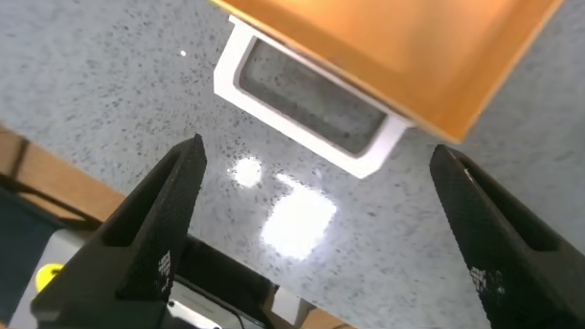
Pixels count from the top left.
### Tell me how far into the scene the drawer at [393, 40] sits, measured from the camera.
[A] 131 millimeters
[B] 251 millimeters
B

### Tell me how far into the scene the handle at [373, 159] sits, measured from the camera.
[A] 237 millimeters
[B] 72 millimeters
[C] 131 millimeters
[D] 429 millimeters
A

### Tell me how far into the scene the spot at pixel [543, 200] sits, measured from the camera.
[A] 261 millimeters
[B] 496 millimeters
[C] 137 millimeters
A

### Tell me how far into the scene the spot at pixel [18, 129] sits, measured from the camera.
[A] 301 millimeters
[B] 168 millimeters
A

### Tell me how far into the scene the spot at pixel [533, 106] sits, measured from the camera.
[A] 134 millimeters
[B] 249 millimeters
B

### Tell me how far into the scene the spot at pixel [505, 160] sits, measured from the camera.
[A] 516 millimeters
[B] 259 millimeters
B

